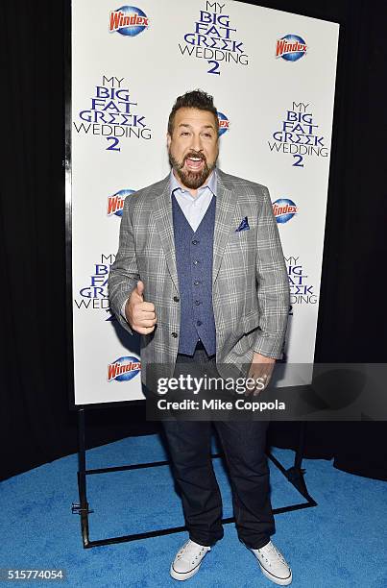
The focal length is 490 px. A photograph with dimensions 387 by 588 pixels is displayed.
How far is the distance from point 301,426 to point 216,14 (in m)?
2.28

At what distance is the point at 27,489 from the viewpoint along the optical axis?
2.88 meters

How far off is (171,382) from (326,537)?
47.8 inches

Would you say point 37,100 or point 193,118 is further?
point 37,100

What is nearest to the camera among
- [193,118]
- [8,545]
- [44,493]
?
[193,118]

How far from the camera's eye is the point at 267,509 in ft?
7.34

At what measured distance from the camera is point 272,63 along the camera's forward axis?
251 cm

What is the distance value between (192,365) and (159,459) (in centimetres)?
143

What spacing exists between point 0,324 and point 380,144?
2.52 meters

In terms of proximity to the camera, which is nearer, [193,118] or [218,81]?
[193,118]

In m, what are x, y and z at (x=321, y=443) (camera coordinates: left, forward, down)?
(-0.86, 3.32, 1.00)

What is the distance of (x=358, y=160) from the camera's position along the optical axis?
3.08 metres

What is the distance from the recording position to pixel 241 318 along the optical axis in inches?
81.6

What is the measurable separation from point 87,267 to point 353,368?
1.88 m

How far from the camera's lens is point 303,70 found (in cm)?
257

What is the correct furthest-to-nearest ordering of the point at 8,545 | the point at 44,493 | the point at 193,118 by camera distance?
1. the point at 44,493
2. the point at 8,545
3. the point at 193,118

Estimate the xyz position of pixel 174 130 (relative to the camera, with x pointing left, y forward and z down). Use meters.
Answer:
(0.08, 2.08, -0.69)

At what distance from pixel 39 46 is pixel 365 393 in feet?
9.47

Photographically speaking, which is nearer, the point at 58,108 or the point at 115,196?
the point at 115,196

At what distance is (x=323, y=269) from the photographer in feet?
9.20

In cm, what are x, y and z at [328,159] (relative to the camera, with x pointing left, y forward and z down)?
(-74, 271, -74)

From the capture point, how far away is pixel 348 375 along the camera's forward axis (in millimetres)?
3285

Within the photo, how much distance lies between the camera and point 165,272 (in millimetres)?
2043
